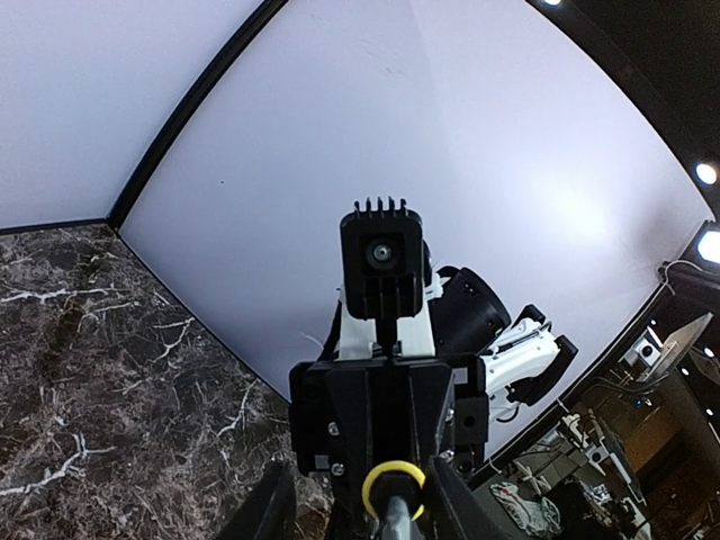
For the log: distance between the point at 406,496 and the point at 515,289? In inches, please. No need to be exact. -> 27
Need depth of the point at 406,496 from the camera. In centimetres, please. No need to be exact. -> 9
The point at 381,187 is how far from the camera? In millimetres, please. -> 707
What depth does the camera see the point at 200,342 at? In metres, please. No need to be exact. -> 0.67
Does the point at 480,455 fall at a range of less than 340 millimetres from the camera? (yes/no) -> Yes
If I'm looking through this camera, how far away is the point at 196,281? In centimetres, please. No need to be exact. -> 79
